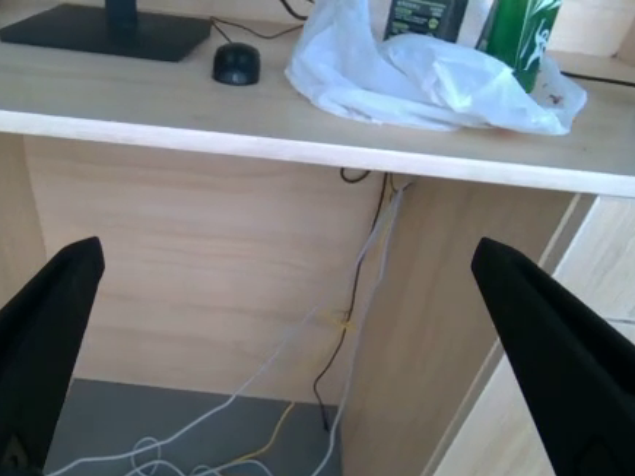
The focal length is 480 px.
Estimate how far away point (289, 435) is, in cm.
118.0
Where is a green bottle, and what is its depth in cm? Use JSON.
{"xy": [521, 21], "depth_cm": 42.9}
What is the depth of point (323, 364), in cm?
116.4
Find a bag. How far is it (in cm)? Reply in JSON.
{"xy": [413, 81], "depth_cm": 38.5}
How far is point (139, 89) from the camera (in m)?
0.455
